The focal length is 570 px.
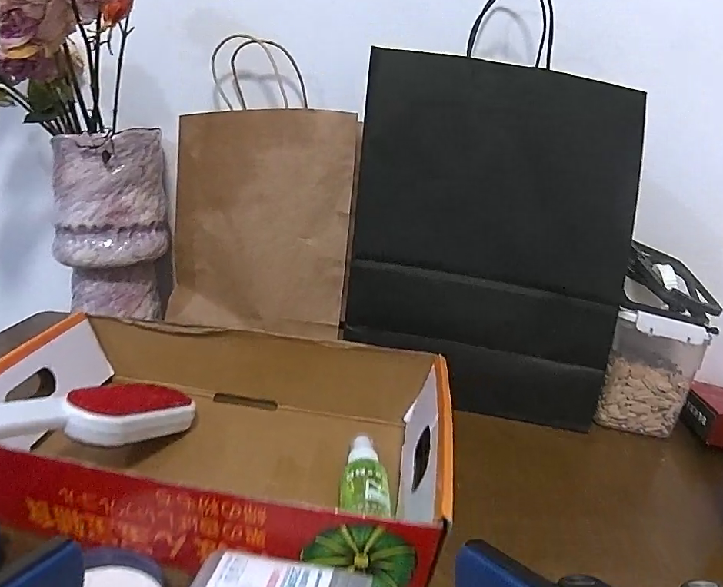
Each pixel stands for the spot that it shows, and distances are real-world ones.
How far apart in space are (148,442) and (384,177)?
0.995 ft

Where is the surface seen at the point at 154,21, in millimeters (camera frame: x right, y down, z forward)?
(-230, -341, 606)

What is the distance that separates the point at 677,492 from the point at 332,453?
0.308 m

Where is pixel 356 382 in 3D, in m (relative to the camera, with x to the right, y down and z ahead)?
(-0.004, 0.075, 0.479)

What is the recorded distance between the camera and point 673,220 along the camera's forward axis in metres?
0.570

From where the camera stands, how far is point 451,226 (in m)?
0.507

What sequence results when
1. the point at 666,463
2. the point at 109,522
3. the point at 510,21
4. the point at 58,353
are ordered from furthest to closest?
1. the point at 510,21
2. the point at 666,463
3. the point at 58,353
4. the point at 109,522

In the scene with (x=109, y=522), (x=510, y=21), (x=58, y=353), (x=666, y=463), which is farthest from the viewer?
(x=510, y=21)

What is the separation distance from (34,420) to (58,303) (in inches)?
19.06

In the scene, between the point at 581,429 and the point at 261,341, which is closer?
the point at 261,341

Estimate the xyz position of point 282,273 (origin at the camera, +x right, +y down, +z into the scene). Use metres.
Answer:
(-0.078, -0.021, 0.573)

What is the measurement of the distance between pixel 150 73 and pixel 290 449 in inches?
18.85

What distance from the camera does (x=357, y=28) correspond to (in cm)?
57.7

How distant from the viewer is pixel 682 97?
0.534 metres

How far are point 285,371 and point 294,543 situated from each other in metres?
0.232

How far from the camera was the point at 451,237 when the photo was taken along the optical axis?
0.508m

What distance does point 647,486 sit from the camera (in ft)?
1.421

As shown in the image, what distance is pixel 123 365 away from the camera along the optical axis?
1.643 feet

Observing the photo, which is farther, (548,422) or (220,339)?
(548,422)

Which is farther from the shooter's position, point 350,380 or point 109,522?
point 350,380

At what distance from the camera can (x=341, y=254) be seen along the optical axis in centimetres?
56.6

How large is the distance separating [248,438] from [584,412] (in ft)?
1.037

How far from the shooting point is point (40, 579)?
8.8cm
